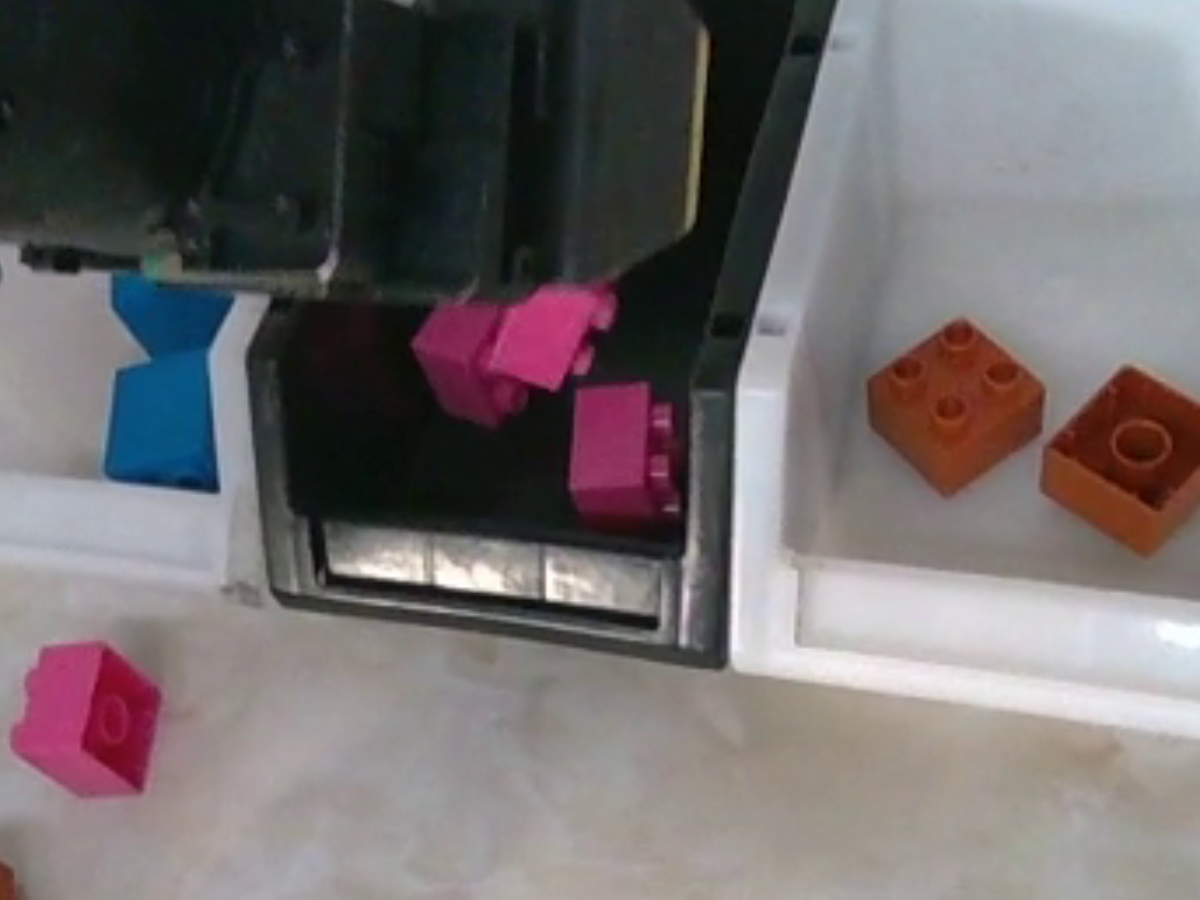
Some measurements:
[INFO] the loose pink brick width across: 35mm
